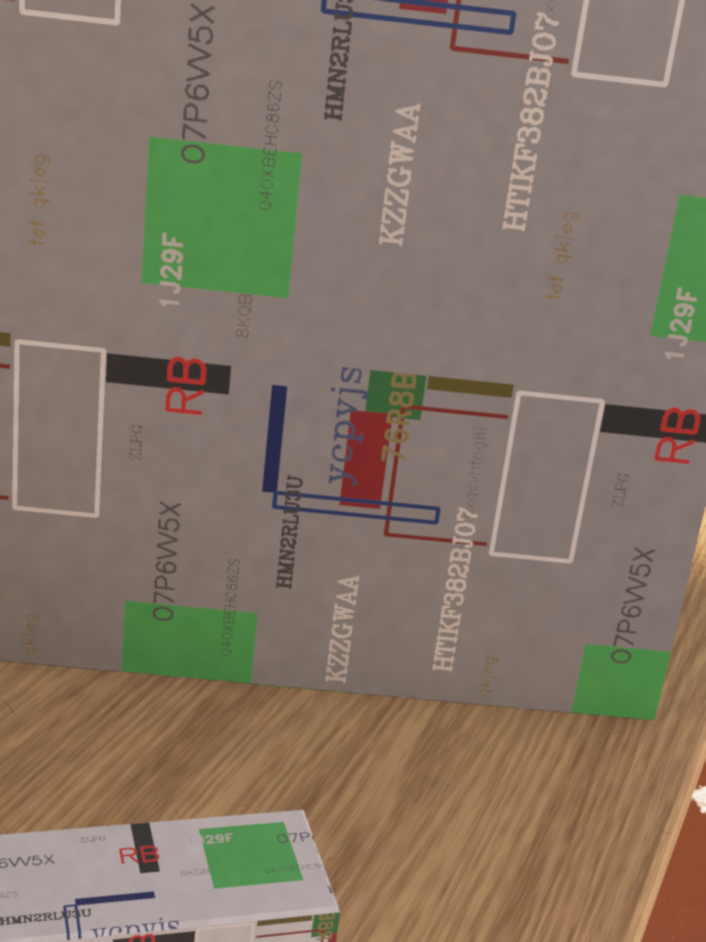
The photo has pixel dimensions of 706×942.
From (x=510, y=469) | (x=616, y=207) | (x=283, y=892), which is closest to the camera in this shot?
(x=283, y=892)

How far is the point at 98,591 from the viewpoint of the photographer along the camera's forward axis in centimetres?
43.7

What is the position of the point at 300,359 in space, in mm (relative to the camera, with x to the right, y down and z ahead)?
(-14, -30, 406)

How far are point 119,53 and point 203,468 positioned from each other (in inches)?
4.55

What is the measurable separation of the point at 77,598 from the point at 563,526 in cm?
14.4

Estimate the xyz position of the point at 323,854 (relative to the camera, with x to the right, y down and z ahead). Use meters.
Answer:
(-0.008, 0.099, 0.386)

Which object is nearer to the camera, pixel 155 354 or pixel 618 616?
pixel 155 354

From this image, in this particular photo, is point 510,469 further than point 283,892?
Yes

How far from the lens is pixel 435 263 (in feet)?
1.295

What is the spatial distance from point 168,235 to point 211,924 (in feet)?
0.634

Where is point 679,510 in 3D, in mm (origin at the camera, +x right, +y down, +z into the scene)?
(94, 11, 427)

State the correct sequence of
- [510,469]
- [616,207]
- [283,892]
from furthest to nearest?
1. [510,469]
2. [616,207]
3. [283,892]

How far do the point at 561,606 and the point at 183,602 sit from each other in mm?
112

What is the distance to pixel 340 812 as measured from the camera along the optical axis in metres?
0.402

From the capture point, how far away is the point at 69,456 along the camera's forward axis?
41.9 cm

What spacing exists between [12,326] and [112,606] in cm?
9.0

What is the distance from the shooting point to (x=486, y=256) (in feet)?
1.292

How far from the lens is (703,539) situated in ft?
1.888

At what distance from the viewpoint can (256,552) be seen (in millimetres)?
432

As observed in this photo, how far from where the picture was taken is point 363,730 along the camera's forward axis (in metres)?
0.437

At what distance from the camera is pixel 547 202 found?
38.8cm

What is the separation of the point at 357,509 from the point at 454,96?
4.70 inches

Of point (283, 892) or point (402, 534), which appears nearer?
point (283, 892)
